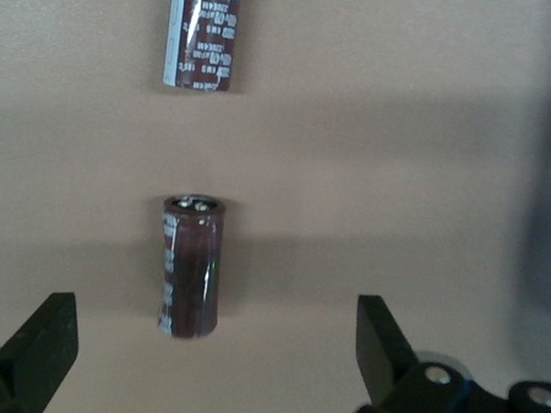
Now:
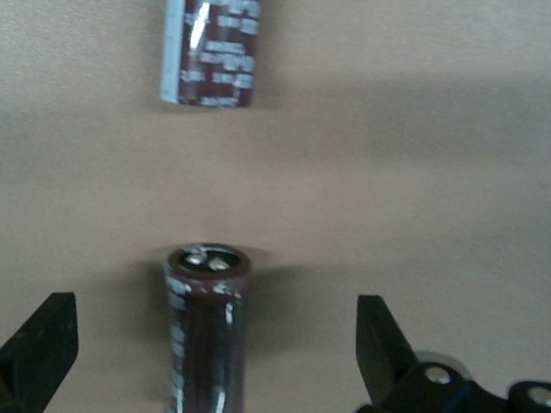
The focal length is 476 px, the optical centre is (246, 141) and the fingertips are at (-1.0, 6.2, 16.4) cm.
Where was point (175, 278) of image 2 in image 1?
[169, 214]
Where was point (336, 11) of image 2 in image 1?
[294, 23]
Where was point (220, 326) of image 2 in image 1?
[202, 249]
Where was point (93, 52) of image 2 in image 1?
[113, 46]
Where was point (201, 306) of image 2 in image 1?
[187, 236]
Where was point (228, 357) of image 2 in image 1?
[206, 271]
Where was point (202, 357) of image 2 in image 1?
[187, 272]
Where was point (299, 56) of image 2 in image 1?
[266, 55]
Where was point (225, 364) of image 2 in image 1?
[204, 277]
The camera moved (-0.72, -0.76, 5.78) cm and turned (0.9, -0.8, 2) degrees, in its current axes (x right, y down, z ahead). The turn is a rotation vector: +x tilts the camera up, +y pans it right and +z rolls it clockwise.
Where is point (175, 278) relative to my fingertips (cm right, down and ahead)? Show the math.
Match in image 1: (169, 214)
Lens distortion: small
Corrected for the turn = (169, 214) rotated by (-0.9, 0.8, -2) degrees = (178, 224)
Shift in y = 224 - 278 = -54 px
Pixels from centre = 224 - 141 = 83 px
Depth = (focal length × move down - pixels from centre × move ahead) / shift = (476 × (-0.76) - 83 × 5.78) / (-54) = (-361.76 - 479.74) / (-54) = -841.5 / (-54) = 15.6 cm
Right of the camera = (x - centre x) × depth / focal length = (175 - 246) × 15.6 / 476 = -2.3 cm
Down from the camera = (y - centre y) × depth / focal length = (278 - 141) × 15.6 / 476 = 4.5 cm
Offset = (right, down, depth) - fingertips = (-2.3, 4.5, 15.6) - (-1.0, 6.2, 16.4) = (-1.3, -1.7, -0.8) cm
Between the fingers? maybe
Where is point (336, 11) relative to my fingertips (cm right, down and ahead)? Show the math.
Match in image 1: (294, 23)
Lens distortion: small
Corrected for the turn = (294, 23) rotated by (-0.9, 0.8, -2) degrees = (297, 29)
Shift in x = 297 - 336 = -39 px
Pixels from centre = 297 - 246 = 51 px
Depth = (focal length × move right - pixels from centre × move ahead) / shift = (476 × (-0.72) - 51 × 5.78) / (-39) = (-342.72 - 294.78) / (-39) = -637.5 / (-39) = 16.3 cm
Right of the camera = (x - centre x) × depth / focal length = (336 - 246) × 16.3 / 476 = 3.1 cm
Down from the camera = (y - centre y) × depth / focal length = (11 - 141) × 16.3 / 476 = -4.5 cm
Offset = (right, down, depth) - fingertips = (3.1, -4.5, 16.3) - (-1.0, 6.2, 16.4) = (4.1, -10.7, -0.1) cm
Between the fingers? no
